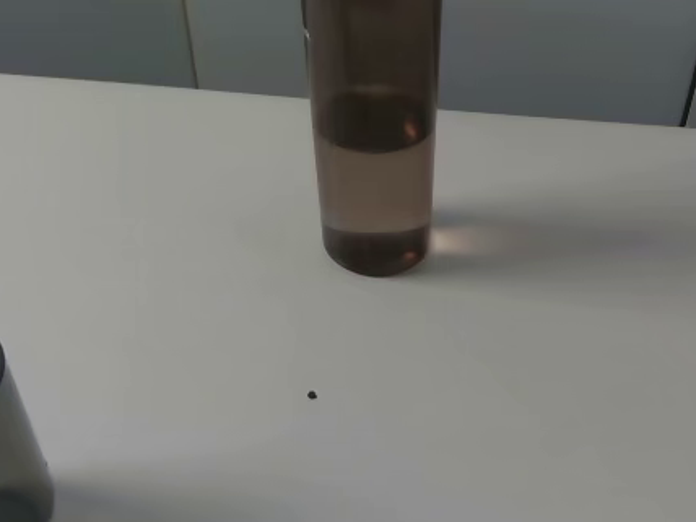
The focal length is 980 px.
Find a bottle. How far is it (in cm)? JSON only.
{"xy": [371, 47], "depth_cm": 45.6}
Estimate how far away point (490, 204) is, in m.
0.60
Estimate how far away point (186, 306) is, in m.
0.53
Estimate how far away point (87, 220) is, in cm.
57.7
